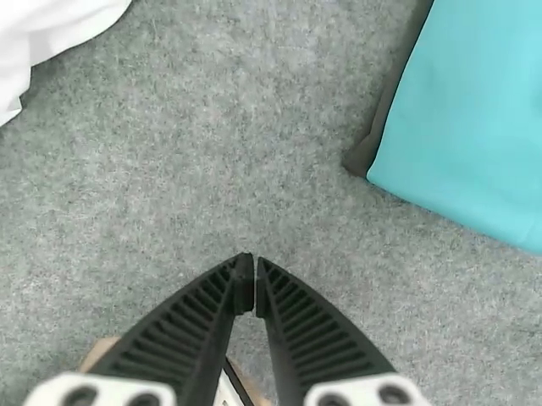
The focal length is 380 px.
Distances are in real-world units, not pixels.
Between the spot at (118, 185) and the spot at (135, 361), the distance is 17.5 centimeters.
The depth of the teal shirt located at (475, 117) is 22.5 centimeters.
The spot at (118, 185) sits 23.8 centimeters from the camera.
Of the two, the spot at (278, 141) and the spot at (135, 361), the one nearest the camera is the spot at (135, 361).
From where the picture was taken, the spot at (517, 106) is about 22.2 centimeters away.
Of the spot at (483, 135) and the spot at (438, 310), the shallower in depth is the spot at (483, 135).
The depth of the spot at (136, 278) is 24.5 centimeters.
